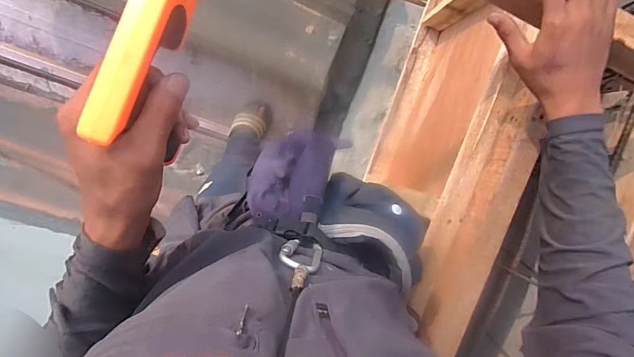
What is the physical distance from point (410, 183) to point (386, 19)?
0.788 m

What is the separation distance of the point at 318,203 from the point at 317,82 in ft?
2.935

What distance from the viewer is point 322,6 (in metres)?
1.176

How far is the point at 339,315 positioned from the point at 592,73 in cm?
36.2

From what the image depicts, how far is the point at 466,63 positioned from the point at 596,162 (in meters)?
0.464

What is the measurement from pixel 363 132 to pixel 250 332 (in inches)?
47.06

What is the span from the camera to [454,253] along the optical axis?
54.2 centimetres

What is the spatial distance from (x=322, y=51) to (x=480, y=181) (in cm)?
82.8

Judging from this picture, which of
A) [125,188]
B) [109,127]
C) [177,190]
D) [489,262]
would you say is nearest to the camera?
[109,127]

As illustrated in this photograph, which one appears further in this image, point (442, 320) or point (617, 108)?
point (617, 108)

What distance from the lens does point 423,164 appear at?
83.7 cm

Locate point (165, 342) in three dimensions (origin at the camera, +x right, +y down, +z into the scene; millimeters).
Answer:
(-81, 87, 204)

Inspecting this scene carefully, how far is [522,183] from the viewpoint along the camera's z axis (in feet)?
1.654

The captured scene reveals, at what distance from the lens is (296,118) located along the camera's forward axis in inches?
54.51

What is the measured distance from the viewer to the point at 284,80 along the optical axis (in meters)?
1.318

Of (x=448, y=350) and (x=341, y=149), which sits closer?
(x=448, y=350)

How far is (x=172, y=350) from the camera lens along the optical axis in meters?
0.200

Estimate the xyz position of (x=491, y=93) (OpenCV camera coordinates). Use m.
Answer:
(0.254, -0.123, 0.557)

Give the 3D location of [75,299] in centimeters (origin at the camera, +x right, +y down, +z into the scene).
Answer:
(-18.5, 9.3, 29.3)

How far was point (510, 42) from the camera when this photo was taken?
43.1cm

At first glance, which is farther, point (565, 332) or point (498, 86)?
point (498, 86)

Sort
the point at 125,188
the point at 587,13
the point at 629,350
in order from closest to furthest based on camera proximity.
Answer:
1. the point at 125,188
2. the point at 629,350
3. the point at 587,13

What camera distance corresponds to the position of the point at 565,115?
1.340 feet
